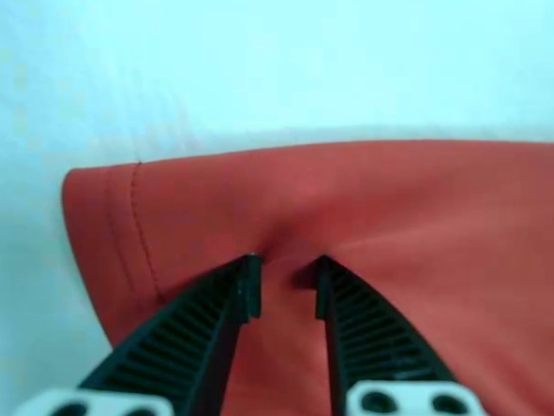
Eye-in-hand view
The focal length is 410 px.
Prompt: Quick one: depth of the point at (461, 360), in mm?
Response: 163 mm

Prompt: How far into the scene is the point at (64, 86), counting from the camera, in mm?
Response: 122 mm

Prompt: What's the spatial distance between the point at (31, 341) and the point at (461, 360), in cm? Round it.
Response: 16 cm

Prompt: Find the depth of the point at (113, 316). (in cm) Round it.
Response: 15 cm

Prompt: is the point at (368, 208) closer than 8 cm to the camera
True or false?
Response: False

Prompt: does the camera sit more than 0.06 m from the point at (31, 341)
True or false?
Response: True

